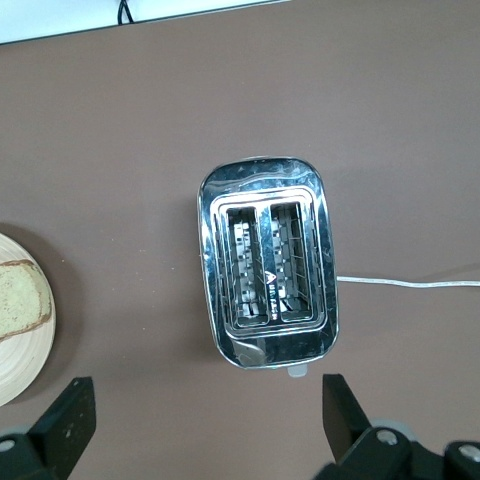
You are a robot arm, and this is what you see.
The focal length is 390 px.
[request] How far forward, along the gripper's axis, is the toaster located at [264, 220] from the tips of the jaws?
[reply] Around 29.7 cm
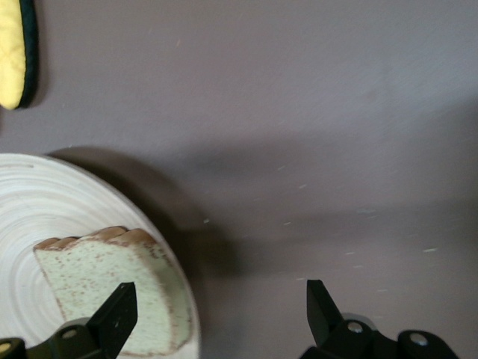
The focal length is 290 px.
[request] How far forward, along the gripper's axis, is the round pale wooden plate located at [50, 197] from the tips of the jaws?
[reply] Around 9.6 cm
